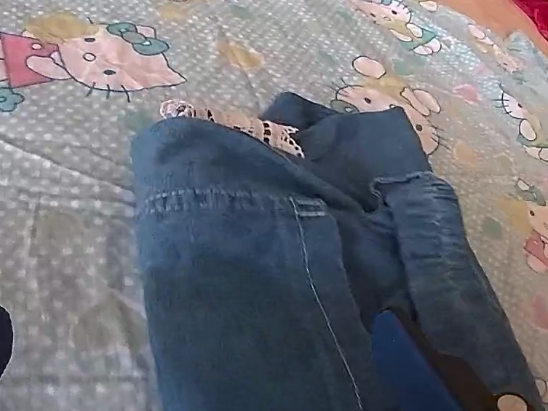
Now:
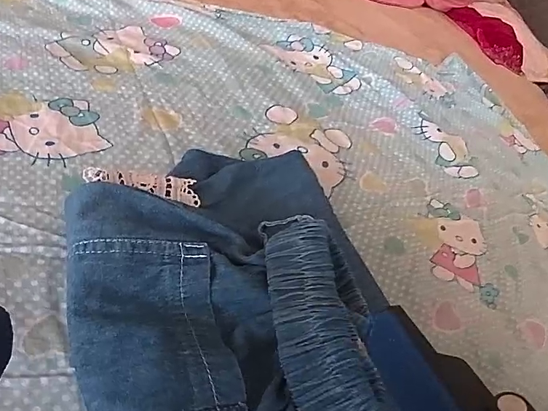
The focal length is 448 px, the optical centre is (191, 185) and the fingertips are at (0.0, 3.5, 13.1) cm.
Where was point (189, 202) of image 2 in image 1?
[292, 152]
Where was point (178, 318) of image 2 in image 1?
[302, 286]
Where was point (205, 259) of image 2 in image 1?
[326, 216]
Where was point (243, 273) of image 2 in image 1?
[369, 234]
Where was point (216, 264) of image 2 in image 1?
[341, 222]
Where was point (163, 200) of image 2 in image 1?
[264, 146]
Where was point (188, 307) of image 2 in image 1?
[315, 272]
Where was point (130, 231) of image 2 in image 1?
[226, 181]
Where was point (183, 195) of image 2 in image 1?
[284, 144]
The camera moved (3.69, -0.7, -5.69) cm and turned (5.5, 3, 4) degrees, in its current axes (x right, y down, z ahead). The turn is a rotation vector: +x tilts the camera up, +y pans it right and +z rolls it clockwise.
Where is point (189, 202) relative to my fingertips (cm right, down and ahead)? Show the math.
In image 1: (292, 152)
Lens distortion: small
With the camera's turn undone = (292, 152) rotated by (-5.5, -3, -4) degrees = (266, 189)
Parallax in x = 266 - 189 = 77 px
Pixels from centre = 266 - 191 = 75 px
Depth = (focal length · move right - pixels from centre · move ahead) / parallax = (448 · 3.69 - 75 · (-5.69)) / 77 = (1653.12 - (-426.75)) / 77 = 2079.87 / 77 = 27.0 cm
Right of the camera = (x - centre x) · depth / focal length = (189 - 191) · 27.0 / 448 = -0.1 cm
Down from the camera = (y - centre y) · depth / focal length = (202 - 185) · 27.0 / 448 = 1.0 cm
From the fingertips = (right, down, depth) - fingertips = (-0.1, 1.0, 27.0) - (0.0, 3.5, 13.1) = (-0.1, -2.5, 13.9) cm
Would the fingertips close on that exact spot? no
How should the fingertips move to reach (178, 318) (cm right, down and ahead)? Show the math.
In image 1: (302, 286)
Lens distortion: small
With the camera's turn undone = (302, 286) rotated by (-5.5, -3, -4) degrees = (288, 323)
Parallax in x = 288 - 178 = 110 px
Pixels from centre = 288 - 191 = 97 px
Depth = (focal length · move right - pixels from centre · move ahead) / parallax = (448 · 3.69 - 97 · (-5.69)) / 110 = (1653.12 - (-551.93)) / 110 = 2205.05 / 110 = 20.0 cm
Right of the camera ≈ -0.6 cm
Down from the camera ≈ 6.1 cm
From the fingertips = (right, down, depth) - fingertips = (-0.6, 6.1, 20.0) - (0.0, 3.5, 13.1) = (-0.6, 2.6, 6.9) cm
Would the fingertips close on that exact spot? no
